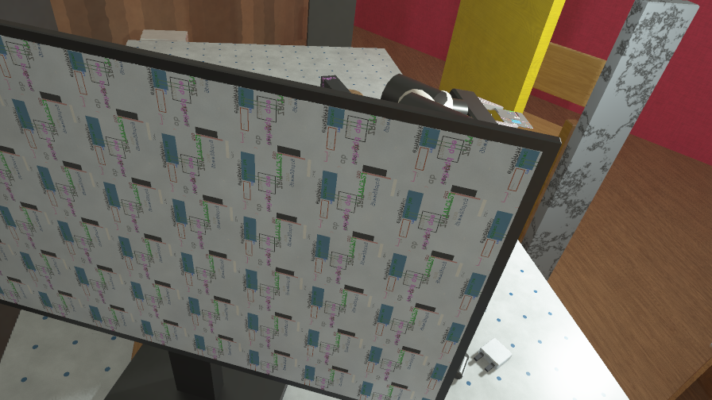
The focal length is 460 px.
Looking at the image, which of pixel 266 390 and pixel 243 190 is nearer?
pixel 243 190

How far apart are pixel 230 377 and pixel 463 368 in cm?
34.1

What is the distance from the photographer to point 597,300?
7.078 feet

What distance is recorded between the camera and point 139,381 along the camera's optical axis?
62.8 centimetres

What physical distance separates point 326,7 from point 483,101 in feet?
3.966

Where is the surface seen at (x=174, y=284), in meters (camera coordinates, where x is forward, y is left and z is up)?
(0.467, 0.182, -0.085)

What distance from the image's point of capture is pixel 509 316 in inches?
31.76

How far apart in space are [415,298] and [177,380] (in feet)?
1.256

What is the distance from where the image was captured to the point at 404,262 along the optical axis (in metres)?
0.378

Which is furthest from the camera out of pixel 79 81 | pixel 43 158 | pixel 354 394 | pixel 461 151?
pixel 354 394

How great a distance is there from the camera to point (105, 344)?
677 millimetres

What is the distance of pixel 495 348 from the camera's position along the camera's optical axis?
2.410 feet

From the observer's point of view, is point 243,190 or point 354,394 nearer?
point 243,190

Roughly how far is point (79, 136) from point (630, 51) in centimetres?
147.7

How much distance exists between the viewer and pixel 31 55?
1.111 feet

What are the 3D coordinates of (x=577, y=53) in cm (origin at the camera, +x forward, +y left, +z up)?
(227.7, -108.4, 71.8)

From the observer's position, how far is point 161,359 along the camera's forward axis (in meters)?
0.657

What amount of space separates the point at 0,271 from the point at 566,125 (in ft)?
6.287

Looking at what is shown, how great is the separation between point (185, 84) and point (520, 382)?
2.104ft

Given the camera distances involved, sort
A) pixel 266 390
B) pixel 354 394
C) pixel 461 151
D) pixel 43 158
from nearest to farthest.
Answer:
pixel 461 151 < pixel 43 158 < pixel 354 394 < pixel 266 390

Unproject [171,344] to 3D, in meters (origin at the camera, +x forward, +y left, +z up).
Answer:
(0.537, 0.213, -0.167)

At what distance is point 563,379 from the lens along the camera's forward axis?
72.0cm
